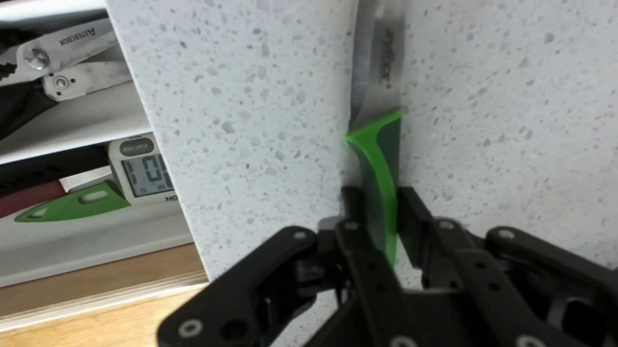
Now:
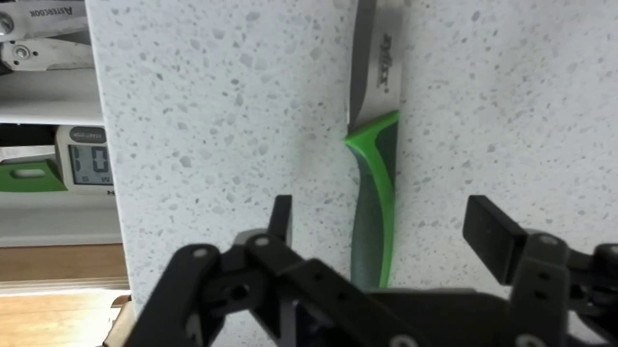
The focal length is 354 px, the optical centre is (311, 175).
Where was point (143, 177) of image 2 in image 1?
[192, 153]
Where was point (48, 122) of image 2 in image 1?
[99, 140]
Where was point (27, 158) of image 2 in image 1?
[89, 183]
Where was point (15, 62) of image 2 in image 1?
[58, 93]
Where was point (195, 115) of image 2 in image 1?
[227, 78]
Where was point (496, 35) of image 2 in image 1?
out of view
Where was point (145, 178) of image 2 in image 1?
[195, 154]
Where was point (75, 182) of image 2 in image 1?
[135, 195]
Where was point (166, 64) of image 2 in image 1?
[189, 31]
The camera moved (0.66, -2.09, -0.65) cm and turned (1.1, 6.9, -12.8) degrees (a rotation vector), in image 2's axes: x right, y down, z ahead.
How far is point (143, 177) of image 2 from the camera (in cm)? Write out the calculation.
In image 1: (192, 153)
Lens distortion: small
Without the rotation = (192, 153) rotated by (-1.1, -6.9, 12.8) degrees = (151, 127)
Parallax in y = 127 - 177 = -50 px
Pixels from centre = 127 - 175 = -48 px
Depth = (focal length · move down - pixels from centre · move ahead) / parallax = (354 · (-2.09) - (-48) · (-0.65)) / (-50) = (-739.86 - 31.2) / (-50) = -771.06 / (-50) = 15.4 cm
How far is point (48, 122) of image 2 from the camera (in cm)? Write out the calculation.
In image 1: (99, 140)
Lens distortion: small
Without the rotation = (99, 140) rotated by (-1.1, -6.9, 12.8) degrees = (51, 89)
Parallax in y = 89 - 122 = -33 px
Pixels from centre = 89 - 175 = -86 px
Depth = (focal length · move down - pixels from centre · move ahead) / parallax = (354 · (-2.09) - (-86) · (-0.65)) / (-33) = (-739.86 - 55.9) / (-33) = -795.76 / (-33) = 24.1 cm
